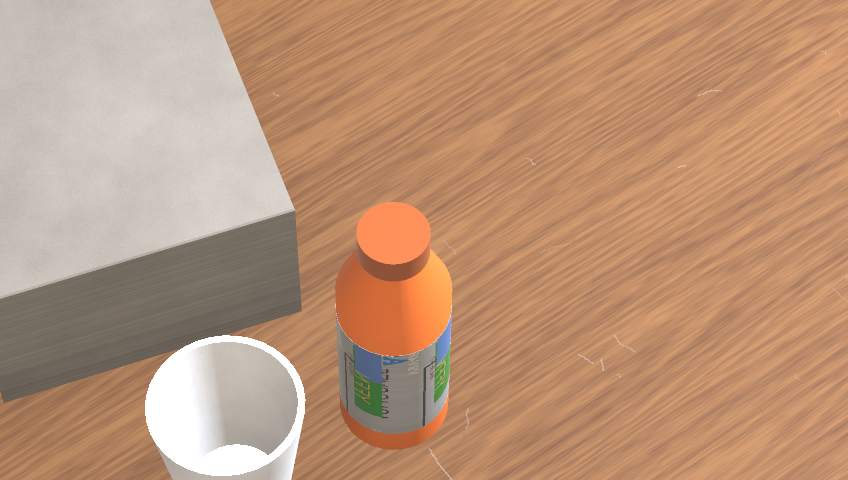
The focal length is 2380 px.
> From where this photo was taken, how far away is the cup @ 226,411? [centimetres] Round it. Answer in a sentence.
Seen from the camera, the cup @ 226,411 lies at a depth of 104cm.
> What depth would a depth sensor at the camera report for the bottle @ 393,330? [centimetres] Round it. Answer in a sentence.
The distance between the lens and the bottle @ 393,330 is 98cm.
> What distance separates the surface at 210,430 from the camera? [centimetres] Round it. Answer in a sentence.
From the lens, the surface at 210,430 is about 104cm away.
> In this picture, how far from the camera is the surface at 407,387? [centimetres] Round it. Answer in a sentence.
The distance from the camera to the surface at 407,387 is 102cm.
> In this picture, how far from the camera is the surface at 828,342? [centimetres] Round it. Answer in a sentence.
From the lens, the surface at 828,342 is about 109cm away.
